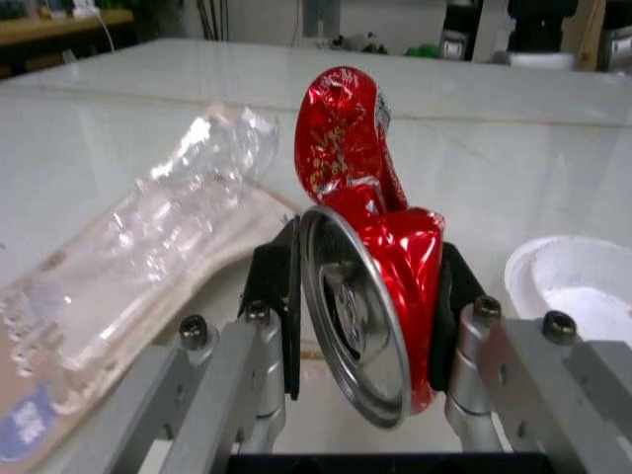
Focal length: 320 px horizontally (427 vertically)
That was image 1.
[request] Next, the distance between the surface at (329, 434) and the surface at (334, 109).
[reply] 4 inches
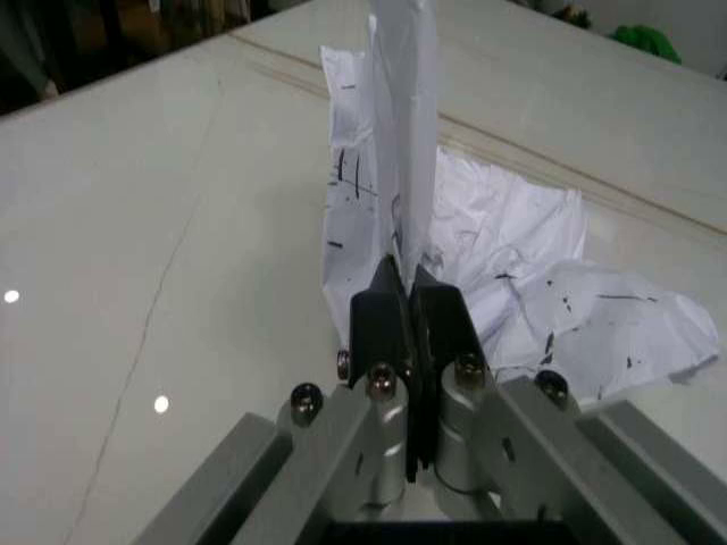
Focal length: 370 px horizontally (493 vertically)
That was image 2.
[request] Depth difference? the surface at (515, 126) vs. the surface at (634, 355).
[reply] 6 inches
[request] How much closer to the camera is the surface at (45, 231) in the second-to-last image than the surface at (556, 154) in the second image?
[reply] 2 inches
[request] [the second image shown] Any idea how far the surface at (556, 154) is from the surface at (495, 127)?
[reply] 2 inches
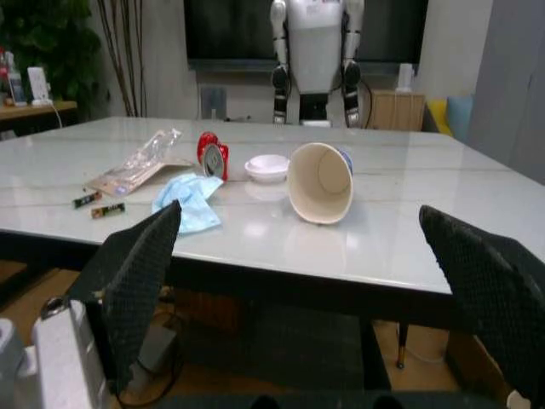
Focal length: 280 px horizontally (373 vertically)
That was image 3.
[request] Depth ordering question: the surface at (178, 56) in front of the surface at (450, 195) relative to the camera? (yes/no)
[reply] no
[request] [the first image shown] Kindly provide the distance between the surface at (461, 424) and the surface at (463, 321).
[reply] 1 inch
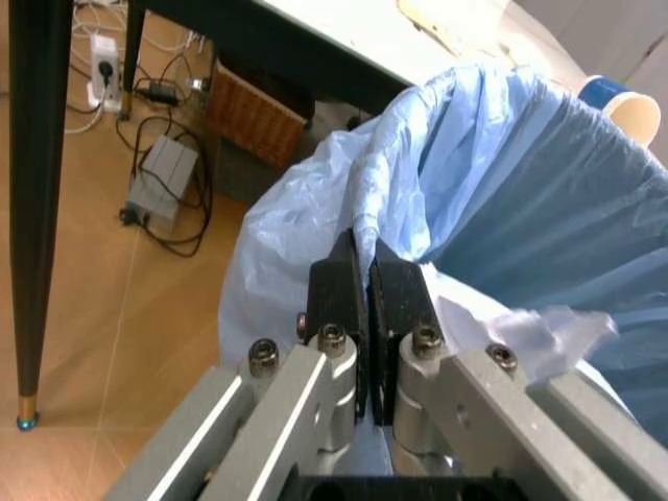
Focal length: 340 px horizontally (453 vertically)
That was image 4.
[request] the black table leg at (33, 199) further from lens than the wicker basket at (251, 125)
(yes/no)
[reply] no
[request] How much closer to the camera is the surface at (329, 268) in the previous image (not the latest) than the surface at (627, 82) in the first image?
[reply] 7 inches
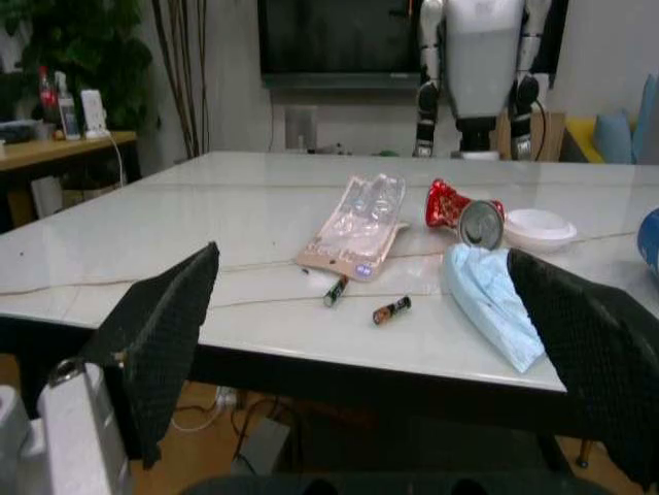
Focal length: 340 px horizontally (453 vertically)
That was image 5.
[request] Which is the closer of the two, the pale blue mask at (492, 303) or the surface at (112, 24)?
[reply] the pale blue mask at (492, 303)
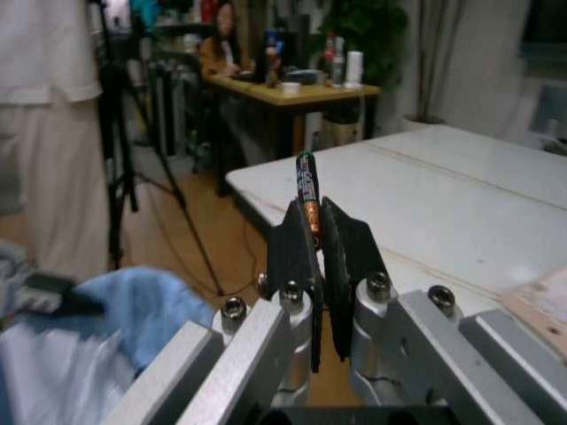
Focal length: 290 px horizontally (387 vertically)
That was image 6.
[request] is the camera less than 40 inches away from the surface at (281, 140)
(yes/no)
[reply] no
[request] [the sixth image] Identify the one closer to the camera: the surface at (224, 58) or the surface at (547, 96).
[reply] the surface at (547, 96)
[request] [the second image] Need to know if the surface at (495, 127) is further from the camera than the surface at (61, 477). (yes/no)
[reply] yes
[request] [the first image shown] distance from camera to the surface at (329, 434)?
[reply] 5 inches
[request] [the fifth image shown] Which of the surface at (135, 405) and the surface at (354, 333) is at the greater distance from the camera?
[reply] the surface at (354, 333)
